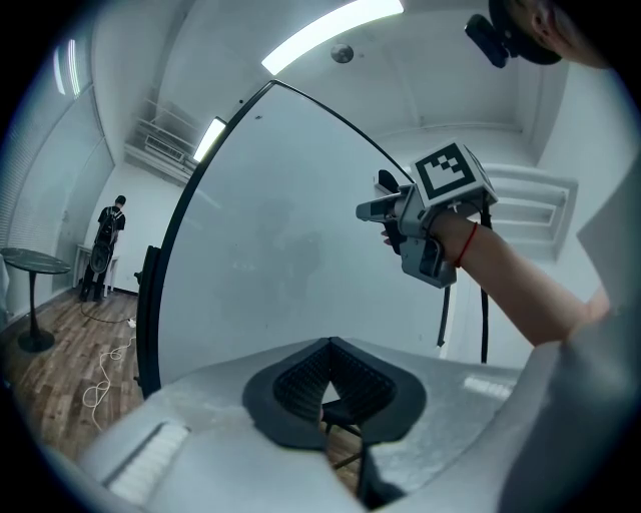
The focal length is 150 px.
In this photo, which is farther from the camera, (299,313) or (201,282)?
(299,313)

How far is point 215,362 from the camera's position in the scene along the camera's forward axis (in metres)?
0.210

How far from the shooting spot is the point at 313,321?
1.051 ft

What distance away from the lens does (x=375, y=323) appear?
42.2cm

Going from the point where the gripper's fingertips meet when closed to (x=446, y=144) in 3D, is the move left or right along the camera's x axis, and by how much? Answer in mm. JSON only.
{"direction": "right", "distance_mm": 122}

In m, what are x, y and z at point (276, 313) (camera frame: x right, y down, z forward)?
(-0.091, 0.107, 0.281)

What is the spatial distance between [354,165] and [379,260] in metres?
0.306

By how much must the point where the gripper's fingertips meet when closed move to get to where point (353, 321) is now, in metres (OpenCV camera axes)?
(0.070, 0.111, 0.268)

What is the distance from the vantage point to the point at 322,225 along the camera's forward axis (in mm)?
350

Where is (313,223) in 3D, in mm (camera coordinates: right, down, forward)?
(-22, -80, 339)

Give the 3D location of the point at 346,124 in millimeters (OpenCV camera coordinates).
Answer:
(80, -479, 432)

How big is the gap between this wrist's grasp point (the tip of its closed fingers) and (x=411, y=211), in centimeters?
14.9

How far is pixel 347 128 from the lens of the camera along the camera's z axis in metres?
0.433

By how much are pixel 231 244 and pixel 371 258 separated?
355mm

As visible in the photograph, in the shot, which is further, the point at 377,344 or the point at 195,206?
the point at 377,344

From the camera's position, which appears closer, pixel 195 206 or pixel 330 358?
pixel 330 358

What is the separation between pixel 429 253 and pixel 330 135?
44.8 cm

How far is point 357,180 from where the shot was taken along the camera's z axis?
42.6 cm

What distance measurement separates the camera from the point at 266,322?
269mm

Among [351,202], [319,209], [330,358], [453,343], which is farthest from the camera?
[453,343]

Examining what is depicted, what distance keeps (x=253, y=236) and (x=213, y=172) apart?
15.3cm

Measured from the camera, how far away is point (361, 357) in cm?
7.6

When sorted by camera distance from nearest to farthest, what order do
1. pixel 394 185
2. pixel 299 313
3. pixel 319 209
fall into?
pixel 299 313
pixel 319 209
pixel 394 185

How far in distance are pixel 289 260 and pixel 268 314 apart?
0.377ft

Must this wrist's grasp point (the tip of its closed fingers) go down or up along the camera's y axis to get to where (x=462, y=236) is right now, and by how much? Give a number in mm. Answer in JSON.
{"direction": "up", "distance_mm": 79}

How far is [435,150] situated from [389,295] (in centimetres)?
42.8

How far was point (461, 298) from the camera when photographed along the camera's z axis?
0.922 meters
